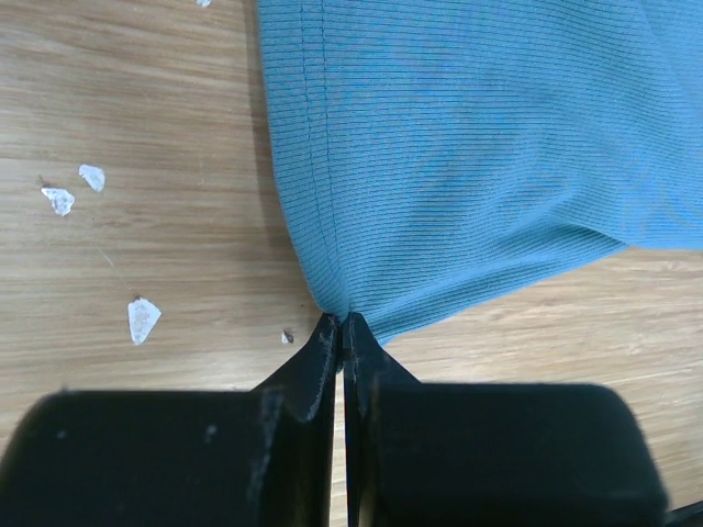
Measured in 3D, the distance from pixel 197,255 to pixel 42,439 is 10.0 centimetres.
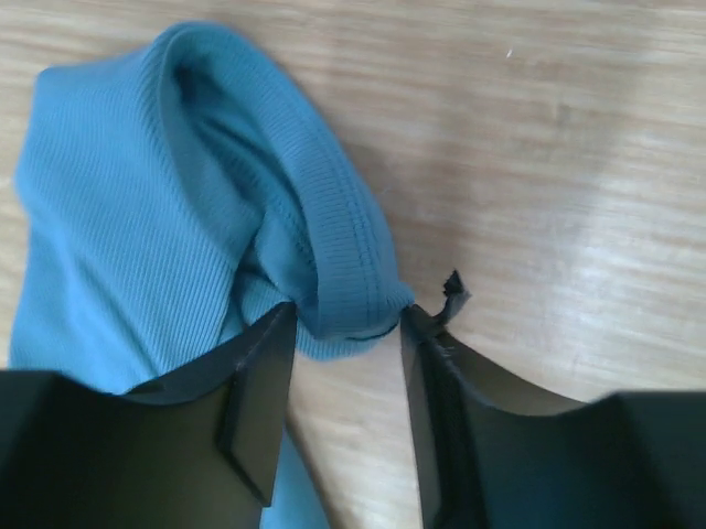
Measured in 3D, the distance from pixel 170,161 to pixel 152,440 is 9.2 centimetres.
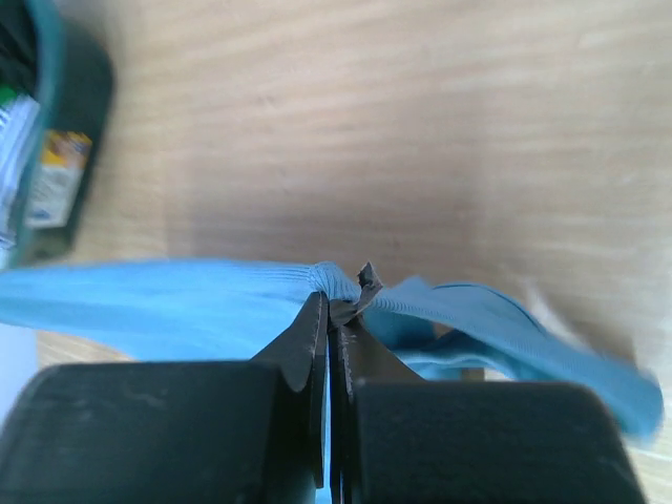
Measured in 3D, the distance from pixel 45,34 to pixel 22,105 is 8.9 centimetres.
